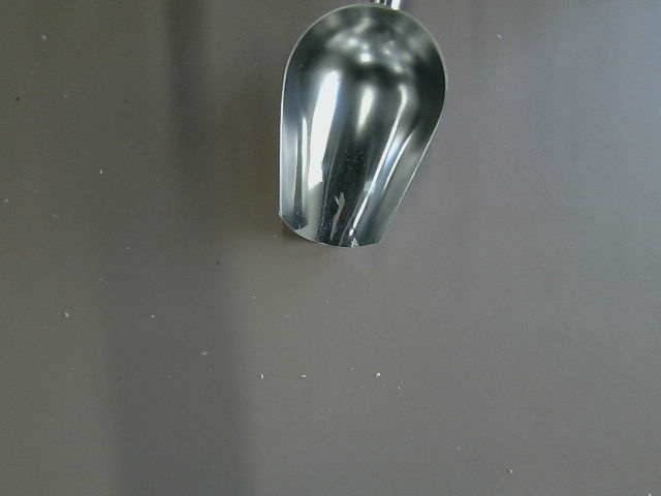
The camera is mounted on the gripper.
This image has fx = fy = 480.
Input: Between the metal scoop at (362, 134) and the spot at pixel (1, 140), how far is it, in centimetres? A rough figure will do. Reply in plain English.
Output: The vector from the spot at pixel (1, 140) to the metal scoop at (362, 134) has a length of 24 cm.
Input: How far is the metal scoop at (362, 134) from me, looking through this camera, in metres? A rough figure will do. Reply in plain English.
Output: The estimated depth of the metal scoop at (362, 134) from the camera is 0.30 m.
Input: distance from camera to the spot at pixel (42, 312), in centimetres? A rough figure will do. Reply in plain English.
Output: The spot at pixel (42, 312) appears at a camera distance of 32 cm.
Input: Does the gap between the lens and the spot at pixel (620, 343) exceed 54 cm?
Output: No
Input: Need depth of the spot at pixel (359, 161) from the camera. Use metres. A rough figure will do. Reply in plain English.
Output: Seen from the camera, the spot at pixel (359, 161) lies at a depth of 0.30 m.
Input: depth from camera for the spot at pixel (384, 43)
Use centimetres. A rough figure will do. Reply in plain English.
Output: In this image, the depth of the spot at pixel (384, 43) is roughly 29 cm.
